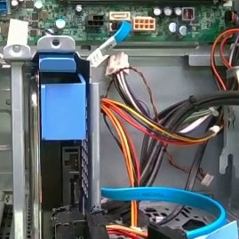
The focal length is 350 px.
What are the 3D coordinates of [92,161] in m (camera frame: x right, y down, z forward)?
(-0.014, 0.022, 0.181)

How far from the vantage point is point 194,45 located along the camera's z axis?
1.103 ft

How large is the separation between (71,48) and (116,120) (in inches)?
4.46

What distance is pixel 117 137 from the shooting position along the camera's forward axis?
282 mm

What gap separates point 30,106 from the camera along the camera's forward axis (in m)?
0.168

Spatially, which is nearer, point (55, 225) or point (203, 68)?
point (55, 225)

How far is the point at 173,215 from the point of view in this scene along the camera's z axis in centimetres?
30.6

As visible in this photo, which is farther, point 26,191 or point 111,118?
point 111,118

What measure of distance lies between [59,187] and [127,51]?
180 mm

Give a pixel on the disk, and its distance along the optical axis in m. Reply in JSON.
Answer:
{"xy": [63, 106], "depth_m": 0.165}

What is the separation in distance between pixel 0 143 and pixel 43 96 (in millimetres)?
171

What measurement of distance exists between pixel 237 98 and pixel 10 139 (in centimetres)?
19.2

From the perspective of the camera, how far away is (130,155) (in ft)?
0.851

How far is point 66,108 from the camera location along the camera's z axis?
16.5cm

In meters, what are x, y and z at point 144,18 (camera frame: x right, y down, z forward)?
(0.021, -0.087, 0.305)

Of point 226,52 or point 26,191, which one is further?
point 226,52

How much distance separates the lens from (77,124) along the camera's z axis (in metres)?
0.167

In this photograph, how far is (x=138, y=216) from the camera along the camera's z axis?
273 mm
